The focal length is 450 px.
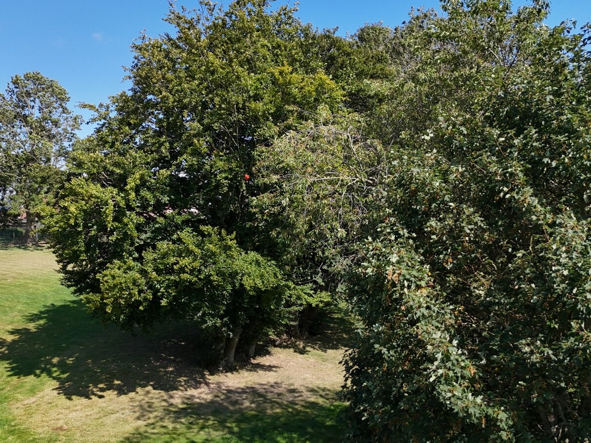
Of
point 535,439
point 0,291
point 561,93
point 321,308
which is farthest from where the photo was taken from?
point 0,291

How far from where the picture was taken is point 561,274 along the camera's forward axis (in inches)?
193

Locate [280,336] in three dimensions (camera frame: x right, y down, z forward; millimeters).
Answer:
(-682, 5044, 19717)

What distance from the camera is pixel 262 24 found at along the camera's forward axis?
16736 mm

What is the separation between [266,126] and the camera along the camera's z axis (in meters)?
13.8

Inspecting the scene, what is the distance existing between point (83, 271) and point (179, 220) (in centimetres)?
391

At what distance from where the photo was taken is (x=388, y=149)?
37.4 ft

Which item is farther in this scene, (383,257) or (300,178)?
(300,178)

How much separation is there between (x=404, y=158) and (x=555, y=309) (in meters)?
3.13

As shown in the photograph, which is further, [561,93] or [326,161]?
[326,161]

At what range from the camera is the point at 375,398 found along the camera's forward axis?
657 centimetres

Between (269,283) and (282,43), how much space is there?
30.2ft

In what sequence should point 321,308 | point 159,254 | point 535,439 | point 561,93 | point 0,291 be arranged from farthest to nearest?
point 0,291 → point 321,308 → point 159,254 → point 561,93 → point 535,439

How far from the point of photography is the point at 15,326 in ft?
65.7

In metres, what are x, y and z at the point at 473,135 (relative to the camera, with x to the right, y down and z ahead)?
(2.82, -1.38, 7.49)

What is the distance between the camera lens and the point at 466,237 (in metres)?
6.35

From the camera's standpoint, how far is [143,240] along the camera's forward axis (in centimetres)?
1370

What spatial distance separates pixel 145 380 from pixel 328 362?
6798mm

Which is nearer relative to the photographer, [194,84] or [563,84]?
[563,84]

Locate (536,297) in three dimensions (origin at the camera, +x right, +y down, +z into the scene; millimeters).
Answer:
(2527, 802, 4991)

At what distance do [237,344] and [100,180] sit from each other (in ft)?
26.6

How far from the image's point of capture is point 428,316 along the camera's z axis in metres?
5.59

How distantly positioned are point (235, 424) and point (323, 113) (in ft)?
28.6
